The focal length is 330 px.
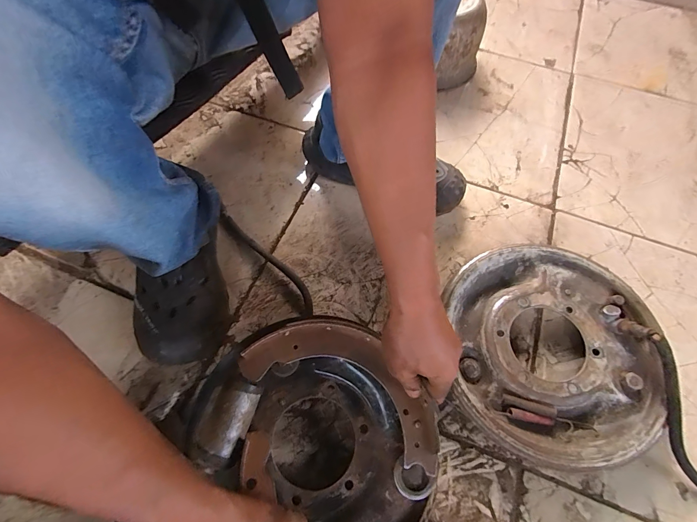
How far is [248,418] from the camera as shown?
0.341 metres

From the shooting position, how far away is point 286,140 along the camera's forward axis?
0.633m

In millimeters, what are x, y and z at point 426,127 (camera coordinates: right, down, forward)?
(63, -106, 266)

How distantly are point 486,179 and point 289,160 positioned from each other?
36.4 centimetres

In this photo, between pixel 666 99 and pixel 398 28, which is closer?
pixel 398 28

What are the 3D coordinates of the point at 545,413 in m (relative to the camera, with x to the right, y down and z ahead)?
(0.228, 0.177, 0.385)

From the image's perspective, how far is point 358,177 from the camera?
0.290m

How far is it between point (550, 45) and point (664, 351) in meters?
0.772

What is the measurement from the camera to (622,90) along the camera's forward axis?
0.728 m

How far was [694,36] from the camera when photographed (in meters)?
0.847

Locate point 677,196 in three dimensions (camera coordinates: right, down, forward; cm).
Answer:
(58.8, -11.4, 59.4)

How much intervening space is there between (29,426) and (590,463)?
48.2cm

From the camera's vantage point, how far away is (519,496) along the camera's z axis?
37.6cm

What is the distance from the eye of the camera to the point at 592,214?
0.573 m

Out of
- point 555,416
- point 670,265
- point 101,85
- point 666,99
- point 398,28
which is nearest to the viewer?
point 101,85

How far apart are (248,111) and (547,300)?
2.051 feet

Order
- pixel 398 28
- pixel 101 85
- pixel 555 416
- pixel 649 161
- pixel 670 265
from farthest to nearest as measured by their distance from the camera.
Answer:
pixel 649 161
pixel 670 265
pixel 555 416
pixel 398 28
pixel 101 85

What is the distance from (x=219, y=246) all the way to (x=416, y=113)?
0.382 metres

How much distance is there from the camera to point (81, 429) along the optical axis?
207mm

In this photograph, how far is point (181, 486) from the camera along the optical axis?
23.6 cm

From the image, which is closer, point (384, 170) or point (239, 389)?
point (384, 170)

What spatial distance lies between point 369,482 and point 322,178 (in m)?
0.453

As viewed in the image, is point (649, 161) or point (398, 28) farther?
point (649, 161)
